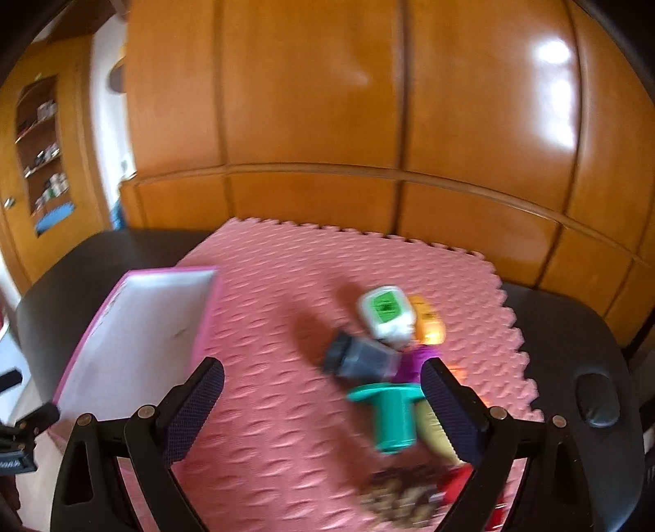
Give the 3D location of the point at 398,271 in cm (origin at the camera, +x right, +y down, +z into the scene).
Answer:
(12.6, -2.2, 40.3)

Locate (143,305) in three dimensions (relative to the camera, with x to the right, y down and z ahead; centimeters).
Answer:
(-27.5, 3.1, 31.5)

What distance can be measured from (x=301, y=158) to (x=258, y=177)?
0.364ft

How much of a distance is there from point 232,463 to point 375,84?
0.560 meters

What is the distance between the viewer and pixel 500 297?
35.1 centimetres

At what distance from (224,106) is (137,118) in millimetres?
336

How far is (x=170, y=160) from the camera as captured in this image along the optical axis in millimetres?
520

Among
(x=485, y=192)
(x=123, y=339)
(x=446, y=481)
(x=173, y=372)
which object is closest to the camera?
(x=446, y=481)

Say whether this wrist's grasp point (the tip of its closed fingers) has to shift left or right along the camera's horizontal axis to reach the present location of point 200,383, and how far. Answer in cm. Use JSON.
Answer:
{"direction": "left", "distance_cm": 4.8}

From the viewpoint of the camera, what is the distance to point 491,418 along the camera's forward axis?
0.198 ft

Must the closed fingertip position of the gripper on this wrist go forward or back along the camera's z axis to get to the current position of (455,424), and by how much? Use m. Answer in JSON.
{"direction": "back", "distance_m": 0.058}

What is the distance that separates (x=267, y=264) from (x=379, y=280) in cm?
18.5

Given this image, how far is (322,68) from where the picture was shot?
1.082ft

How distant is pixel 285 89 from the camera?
36.9 cm

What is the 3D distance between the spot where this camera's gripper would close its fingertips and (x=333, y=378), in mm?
138

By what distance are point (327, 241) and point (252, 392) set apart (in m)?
0.320

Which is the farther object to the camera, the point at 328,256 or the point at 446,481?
the point at 328,256

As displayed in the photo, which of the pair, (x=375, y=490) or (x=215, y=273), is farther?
(x=215, y=273)

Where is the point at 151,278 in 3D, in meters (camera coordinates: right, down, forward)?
(-0.281, -0.012, 0.346)

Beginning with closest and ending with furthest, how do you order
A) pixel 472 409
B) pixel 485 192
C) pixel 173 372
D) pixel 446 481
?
1. pixel 472 409
2. pixel 446 481
3. pixel 173 372
4. pixel 485 192

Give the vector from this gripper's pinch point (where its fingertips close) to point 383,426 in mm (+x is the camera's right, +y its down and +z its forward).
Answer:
(51, 83, 56)

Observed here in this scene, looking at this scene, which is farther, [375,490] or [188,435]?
[375,490]

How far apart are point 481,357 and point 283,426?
0.807 ft

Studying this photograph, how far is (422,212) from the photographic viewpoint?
45.5cm

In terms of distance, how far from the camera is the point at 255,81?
36.5 centimetres

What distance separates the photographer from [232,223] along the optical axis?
548mm

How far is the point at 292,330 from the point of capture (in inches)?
11.97
